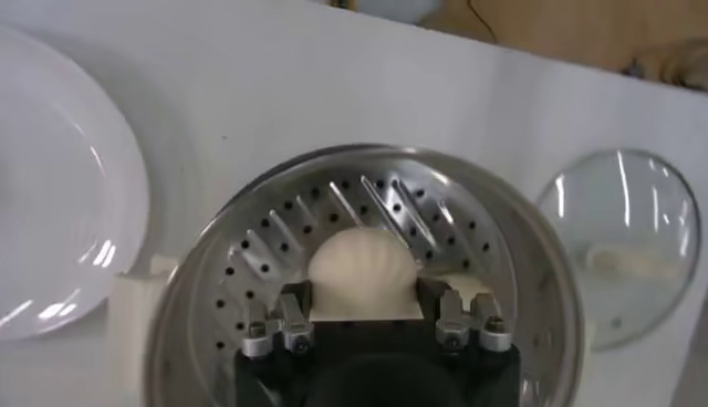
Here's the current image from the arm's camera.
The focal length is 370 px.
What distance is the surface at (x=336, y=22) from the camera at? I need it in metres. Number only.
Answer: 0.398
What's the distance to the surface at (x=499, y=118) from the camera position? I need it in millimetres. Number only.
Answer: 448
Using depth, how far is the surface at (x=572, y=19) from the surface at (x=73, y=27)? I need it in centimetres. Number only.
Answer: 121.2
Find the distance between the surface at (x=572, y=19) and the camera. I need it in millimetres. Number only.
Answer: 1059
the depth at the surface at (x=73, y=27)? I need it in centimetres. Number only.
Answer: 36.1
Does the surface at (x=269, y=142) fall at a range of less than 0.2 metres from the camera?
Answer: No
